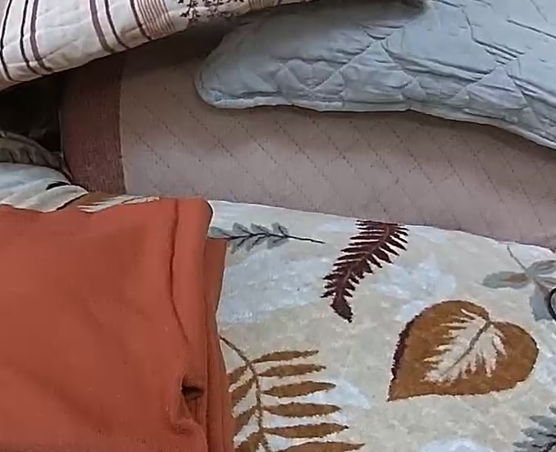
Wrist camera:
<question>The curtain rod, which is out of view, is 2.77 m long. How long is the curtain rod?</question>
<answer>2.77 m</answer>
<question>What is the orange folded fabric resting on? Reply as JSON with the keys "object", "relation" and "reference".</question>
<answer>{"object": "orange folded fabric", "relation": "on", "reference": "leaf-patterned fabric"}</answer>
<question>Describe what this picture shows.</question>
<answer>A folded orange cloth lies on a cream fabric with a leaf pattern, with a pinkish stitched fabric, a pale grey-blue quilted item and a striped quilted cloth behind.</answer>
<question>Find the depth of the orange garment located at [65, 351]. Use inches. Number only.</question>
<answer>11.3</answer>
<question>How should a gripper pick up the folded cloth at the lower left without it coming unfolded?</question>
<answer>Grip all the folded layers together and lift slowly.</answer>
<question>Which would the camera see as farther away: the point at [150, 205] or the leaf-patterned blanket located at [460, 449]?</question>
<answer>point at [150, 205]</answer>
